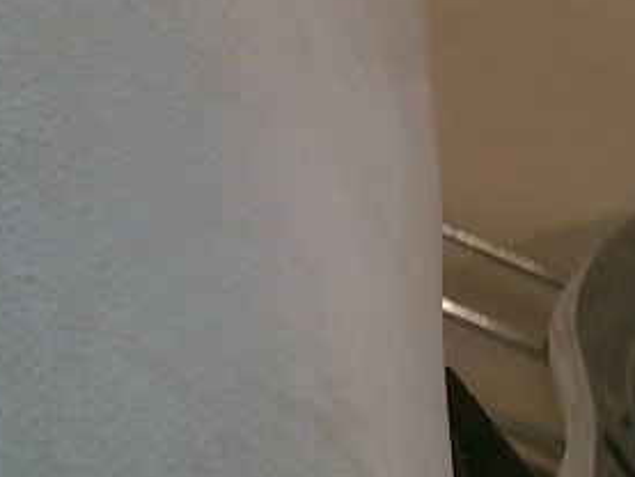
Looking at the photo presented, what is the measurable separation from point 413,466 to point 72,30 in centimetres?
4.3

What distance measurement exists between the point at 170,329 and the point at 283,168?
1.4cm

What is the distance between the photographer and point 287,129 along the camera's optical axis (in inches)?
2.63

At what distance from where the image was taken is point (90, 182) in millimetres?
59

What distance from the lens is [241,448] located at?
0.200ft

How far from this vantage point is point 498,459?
0.253ft

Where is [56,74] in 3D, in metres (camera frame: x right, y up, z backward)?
(-0.017, 0.011, -0.059)

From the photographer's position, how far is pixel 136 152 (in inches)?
2.38

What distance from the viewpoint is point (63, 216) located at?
0.190ft

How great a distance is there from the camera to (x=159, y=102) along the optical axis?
0.202ft

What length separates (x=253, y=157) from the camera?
6.4 cm

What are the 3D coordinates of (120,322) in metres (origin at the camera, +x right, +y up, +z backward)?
(-0.012, -0.005, -0.058)

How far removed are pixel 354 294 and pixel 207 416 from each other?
0.016 m

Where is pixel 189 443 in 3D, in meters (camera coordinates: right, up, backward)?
(-0.008, -0.013, -0.059)

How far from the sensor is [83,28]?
6.0 cm
